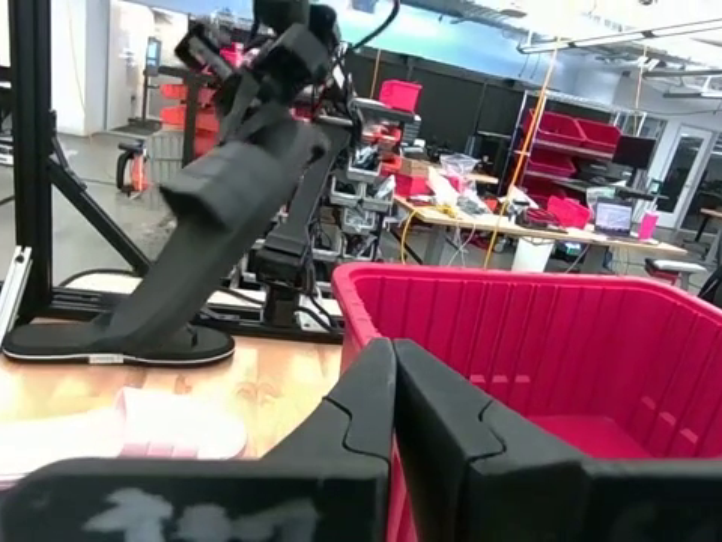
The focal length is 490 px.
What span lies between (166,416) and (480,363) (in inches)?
14.64

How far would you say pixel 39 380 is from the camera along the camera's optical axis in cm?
55.8

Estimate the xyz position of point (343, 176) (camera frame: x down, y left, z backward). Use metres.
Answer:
(-0.451, 0.086, -2.340)

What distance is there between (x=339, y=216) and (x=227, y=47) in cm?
190.7

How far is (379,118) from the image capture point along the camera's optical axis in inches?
94.60

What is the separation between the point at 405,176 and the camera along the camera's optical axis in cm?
277.7

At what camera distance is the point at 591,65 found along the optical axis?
528.5cm

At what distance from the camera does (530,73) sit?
5.265m

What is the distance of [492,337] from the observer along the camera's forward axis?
1.992 ft

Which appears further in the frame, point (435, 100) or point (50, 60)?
point (435, 100)

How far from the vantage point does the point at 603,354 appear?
0.653m

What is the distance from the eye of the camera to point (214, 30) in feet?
1.576

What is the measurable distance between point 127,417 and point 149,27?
18.439ft

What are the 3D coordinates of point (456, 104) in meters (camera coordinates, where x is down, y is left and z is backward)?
(-1.598, -0.913, -4.719)

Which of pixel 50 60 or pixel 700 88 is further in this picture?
pixel 700 88

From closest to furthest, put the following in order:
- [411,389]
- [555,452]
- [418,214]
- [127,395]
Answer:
[555,452]
[411,389]
[127,395]
[418,214]

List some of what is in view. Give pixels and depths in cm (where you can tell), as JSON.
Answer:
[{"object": "carried slide", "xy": [235, 204]}, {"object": "bin", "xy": [581, 347], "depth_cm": 64.2}]

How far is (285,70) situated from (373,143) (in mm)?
1922
